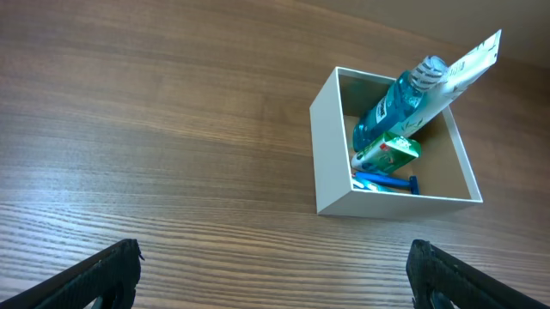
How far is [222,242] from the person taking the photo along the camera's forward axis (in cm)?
34.4

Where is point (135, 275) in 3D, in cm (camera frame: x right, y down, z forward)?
(-4.7, 4.1, 9.3)

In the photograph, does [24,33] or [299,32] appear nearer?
[24,33]

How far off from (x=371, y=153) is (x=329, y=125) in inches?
2.87

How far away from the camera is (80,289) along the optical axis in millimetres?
68

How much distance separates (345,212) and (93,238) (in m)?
0.31

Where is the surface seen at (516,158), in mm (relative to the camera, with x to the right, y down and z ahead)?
(487, 7, 558)

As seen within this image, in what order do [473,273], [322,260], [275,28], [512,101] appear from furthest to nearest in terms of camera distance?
[512,101], [275,28], [322,260], [473,273]

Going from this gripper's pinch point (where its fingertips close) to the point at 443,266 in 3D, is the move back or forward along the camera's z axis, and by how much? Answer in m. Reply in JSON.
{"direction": "back", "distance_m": 0.020}

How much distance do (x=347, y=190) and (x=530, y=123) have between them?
598mm

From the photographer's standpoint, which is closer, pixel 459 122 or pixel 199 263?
pixel 199 263

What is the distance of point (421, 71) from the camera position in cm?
33.4

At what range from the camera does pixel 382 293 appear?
36.7cm

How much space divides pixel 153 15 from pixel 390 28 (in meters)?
0.52

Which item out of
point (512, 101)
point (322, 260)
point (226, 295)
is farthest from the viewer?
point (512, 101)

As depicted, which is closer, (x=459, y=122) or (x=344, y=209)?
(x=344, y=209)

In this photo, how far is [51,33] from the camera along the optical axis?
1.370 feet

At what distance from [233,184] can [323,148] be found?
0.14 meters

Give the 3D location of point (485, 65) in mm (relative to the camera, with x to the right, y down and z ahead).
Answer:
(235, -100, 307)

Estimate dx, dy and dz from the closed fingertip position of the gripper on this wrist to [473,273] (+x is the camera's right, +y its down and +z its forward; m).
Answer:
(0.050, -0.005, -0.027)

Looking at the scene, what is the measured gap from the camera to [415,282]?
9.0 cm

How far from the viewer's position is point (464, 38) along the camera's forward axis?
2.248 ft

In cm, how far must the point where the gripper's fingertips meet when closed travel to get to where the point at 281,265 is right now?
27.6

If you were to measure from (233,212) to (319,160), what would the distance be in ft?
0.47

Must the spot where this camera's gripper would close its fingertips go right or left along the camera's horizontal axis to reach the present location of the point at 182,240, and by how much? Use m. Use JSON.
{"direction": "left", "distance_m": 0.110}

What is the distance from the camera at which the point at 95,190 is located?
1.092ft

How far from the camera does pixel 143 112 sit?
396mm
